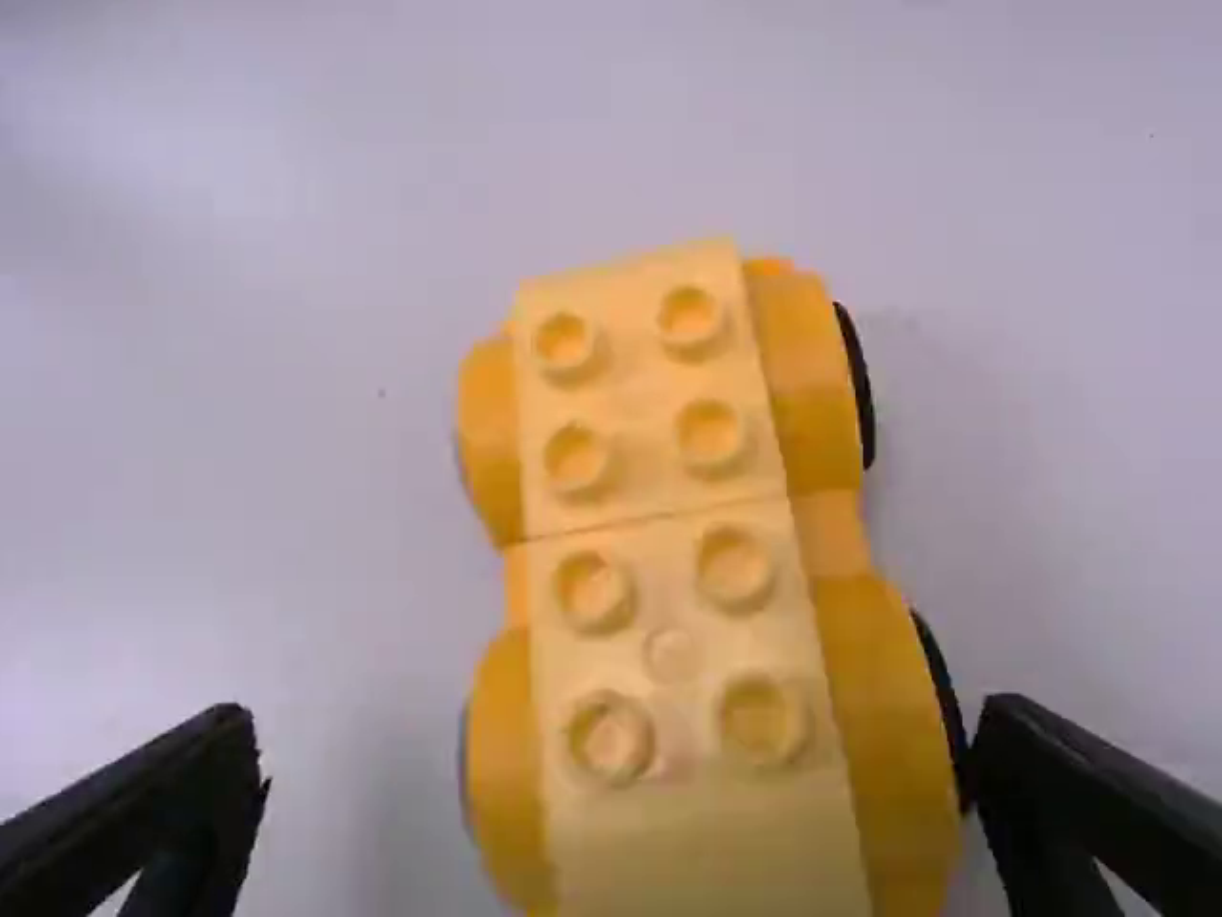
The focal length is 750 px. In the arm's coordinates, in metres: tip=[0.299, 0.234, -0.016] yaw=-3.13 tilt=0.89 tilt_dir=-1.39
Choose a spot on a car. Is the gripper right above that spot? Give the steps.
Car: pixel (667, 572)
Spot straight below the gripper: (618, 741)
Gap right in the image ~ 0.009 m
Gap up in the image ~ 0.018 m
Image right, in the arm's axes = (cos(yaw), sin(yaw)) = (cos(-3.13), sin(-3.13)) = (-1.000, -0.012)
Image up, in the arm's axes = (-sin(yaw), cos(yaw)) = (0.012, -1.000)
Move = gap right * image right + gap up * image up = 0.009 * (-1.000, -0.012) + 0.018 * (0.012, -1.000) = (-0.009, -0.018) m
New position = tip + move = (0.299, 0.234) + (-0.009, -0.018) = (0.290, 0.216) m
Distance to move = sqrt((-0.009)**2 + (-0.018)**2) = 0.02012 m
Lined up (within 0.02 m)? 0.02012 >= 0.02, so no
